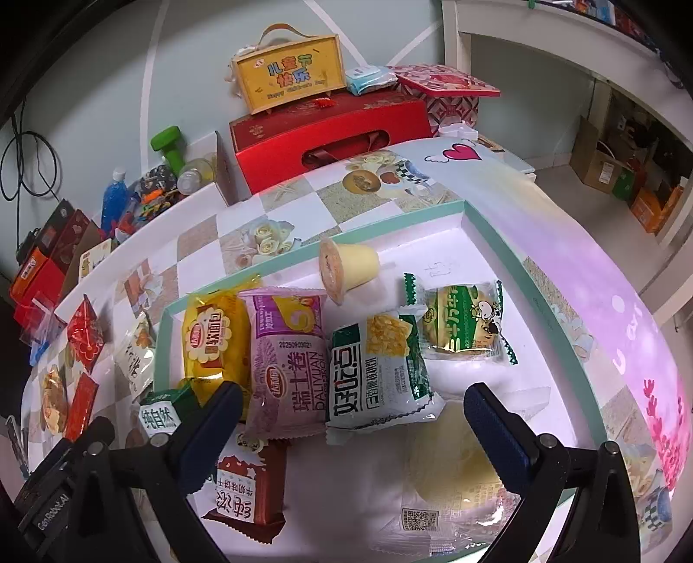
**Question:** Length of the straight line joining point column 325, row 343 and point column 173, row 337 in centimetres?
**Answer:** 15.5

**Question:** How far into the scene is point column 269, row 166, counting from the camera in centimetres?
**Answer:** 34.7

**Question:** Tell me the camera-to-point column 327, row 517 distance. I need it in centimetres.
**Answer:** 12.9

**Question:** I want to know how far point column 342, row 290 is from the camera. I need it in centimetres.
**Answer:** 18.6

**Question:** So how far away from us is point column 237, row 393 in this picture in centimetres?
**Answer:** 9.7

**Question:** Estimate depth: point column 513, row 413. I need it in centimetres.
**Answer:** 7.4

